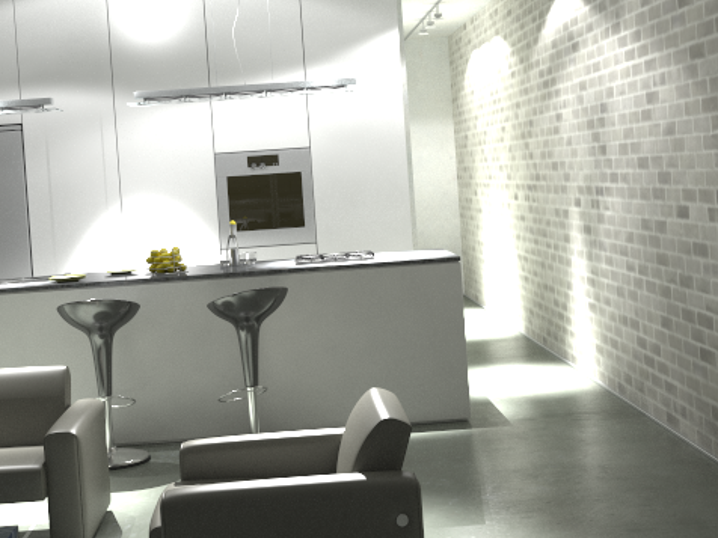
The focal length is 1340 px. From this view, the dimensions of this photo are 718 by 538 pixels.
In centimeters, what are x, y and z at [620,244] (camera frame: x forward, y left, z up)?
(816, -158, 15)

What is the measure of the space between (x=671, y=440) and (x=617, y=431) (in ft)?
1.26

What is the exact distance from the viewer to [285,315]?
789cm

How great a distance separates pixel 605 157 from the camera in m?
8.35

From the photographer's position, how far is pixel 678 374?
7171mm

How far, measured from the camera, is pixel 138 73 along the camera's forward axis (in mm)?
9615

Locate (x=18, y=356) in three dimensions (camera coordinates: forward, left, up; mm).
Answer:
(7820, 1993, -511)

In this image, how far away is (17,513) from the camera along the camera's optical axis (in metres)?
6.43

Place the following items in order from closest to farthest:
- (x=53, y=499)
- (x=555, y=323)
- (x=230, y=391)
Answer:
(x=53, y=499), (x=230, y=391), (x=555, y=323)

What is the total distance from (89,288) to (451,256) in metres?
2.14

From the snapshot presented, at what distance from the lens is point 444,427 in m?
7.87

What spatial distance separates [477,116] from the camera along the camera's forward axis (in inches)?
535

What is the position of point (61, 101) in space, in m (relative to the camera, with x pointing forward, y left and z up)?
(9.60, 2.16, 1.21)

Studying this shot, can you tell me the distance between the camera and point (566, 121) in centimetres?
940

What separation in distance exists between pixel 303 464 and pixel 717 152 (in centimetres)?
253

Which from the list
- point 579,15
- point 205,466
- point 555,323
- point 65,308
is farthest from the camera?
point 555,323

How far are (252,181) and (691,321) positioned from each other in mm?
3883

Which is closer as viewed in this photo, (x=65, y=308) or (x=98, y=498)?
(x=98, y=498)

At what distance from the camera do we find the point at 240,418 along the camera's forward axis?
7.92 m

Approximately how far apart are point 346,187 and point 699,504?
4.50 m

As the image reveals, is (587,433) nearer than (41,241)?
Yes

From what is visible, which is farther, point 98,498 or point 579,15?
point 579,15

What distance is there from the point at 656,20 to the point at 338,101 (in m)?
3.20
